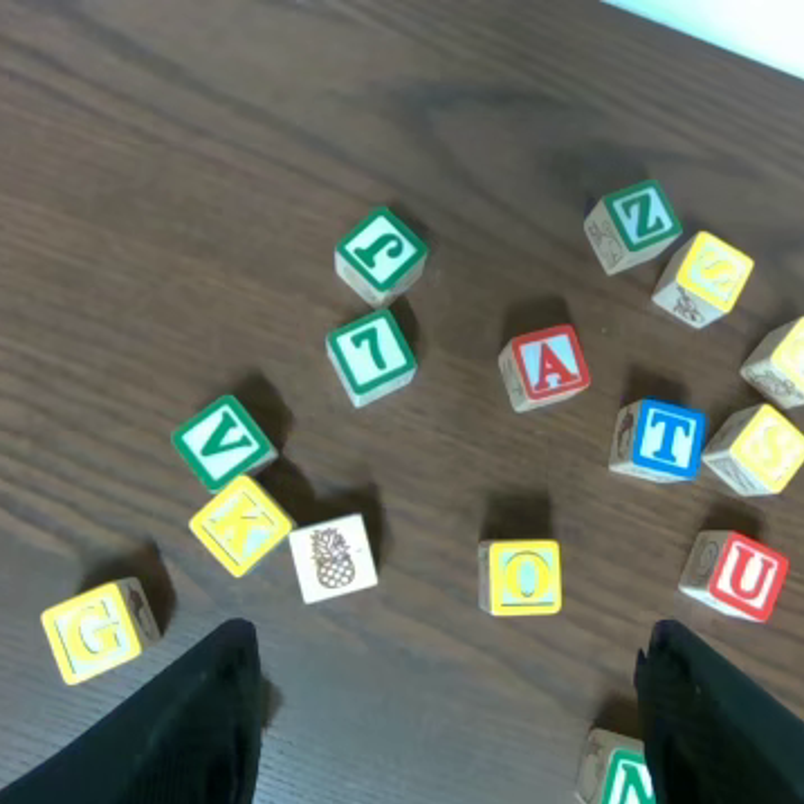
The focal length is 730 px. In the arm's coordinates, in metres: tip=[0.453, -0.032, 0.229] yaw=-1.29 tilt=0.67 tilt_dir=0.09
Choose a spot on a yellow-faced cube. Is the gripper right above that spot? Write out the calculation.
Yellow-faced cube: pixel (243, 524)
Where the gripper would land: (367, 587)
Offset right in the picture ≈ -0.049 m
Offset up in the picture ≈ 0.024 m
Picture right, in the arm's axes = (cos(yaw), sin(yaw)) = (cos(-1.29), sin(-1.29)) = (0.277, -0.961)
Picture up, in the arm's axes = (-sin(yaw), cos(yaw)) = (0.961, 0.277)
Move = offset right × picture right + offset up × picture up = -0.049 × (0.277, -0.961) + 0.024 × (0.961, 0.277) = (0.009, 0.054) m
New position = tip + move = (0.453, -0.032) + (0.009, 0.054) = (0.462, 0.022) m
Length of the move = √(0.009² + 0.054²) = 0.055 m
Lined up (within 0.02 m)? 0.055 ≥ 0.02, so no
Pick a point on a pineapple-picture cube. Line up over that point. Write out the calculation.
Pineapple-picture cube: pixel (329, 546)
Where the gripper would land: (367, 587)
Offset right in the picture ≈ -0.015 m
Offset up in the picture ≈ 0.016 m
Picture right, in the arm's axes = (cos(yaw), sin(yaw)) = (cos(-1.29), sin(-1.29)) = (0.277, -0.961)
Picture up, in the arm's axes = (-sin(yaw), cos(yaw)) = (0.961, 0.277)
Move = offset right × picture right + offset up × picture up = -0.015 × (0.277, -0.961) + 0.016 × (0.961, 0.277) = (0.011, 0.019) m
New position = tip + move = (0.453, -0.032) + (0.011, 0.019) = (0.464, -0.013) m
Length of the move = √(0.011² + 0.019²) = 0.022 m
Lined up before moving (within 0.02 m)? 0.022 ≥ 0.02, so no
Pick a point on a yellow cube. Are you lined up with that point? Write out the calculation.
Yellow cube: pixel (517, 560)
Where the gripper would land: (367, 587)
Offset right in the picture ≈ 0.062 m
Offset up in the picture ≈ 0.011 m
Picture right, in the arm's axes = (cos(yaw), sin(yaw)) = (cos(-1.29), sin(-1.29)) = (0.277, -0.961)
Picture up, in the arm's axes = (-sin(yaw), cos(yaw)) = (0.961, 0.277)
Move = offset right × picture right + offset up × picture up = 0.062 × (0.277, -0.961) + 0.011 × (0.961, 0.277) = (0.028, -0.057) m
New position = tip + move = (0.453, -0.032) + (0.028, -0.057) = (0.481, -0.089) m
Length of the move = √(0.028² + (-0.057)²) = 0.064 m
Lined up (within 0.02 m)? 0.064 ≥ 0.02, so no
